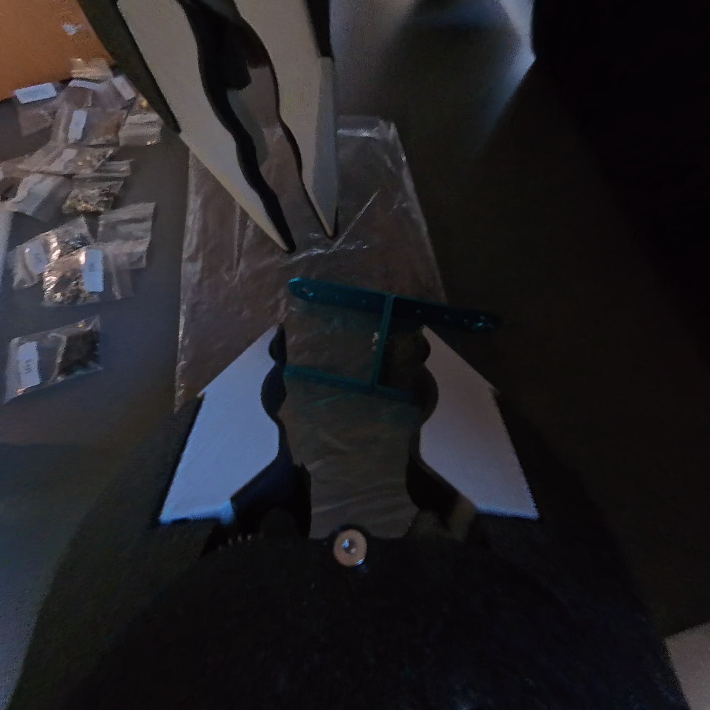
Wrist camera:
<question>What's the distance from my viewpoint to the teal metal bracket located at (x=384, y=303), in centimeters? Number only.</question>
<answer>18.0</answer>
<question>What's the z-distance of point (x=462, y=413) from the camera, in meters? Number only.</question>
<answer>0.084</answer>
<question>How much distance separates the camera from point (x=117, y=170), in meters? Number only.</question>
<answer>0.243</answer>
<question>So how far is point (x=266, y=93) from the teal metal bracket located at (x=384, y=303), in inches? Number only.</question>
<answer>9.7</answer>
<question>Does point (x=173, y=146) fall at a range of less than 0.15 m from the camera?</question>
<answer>No</answer>
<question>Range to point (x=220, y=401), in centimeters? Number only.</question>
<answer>8.8</answer>
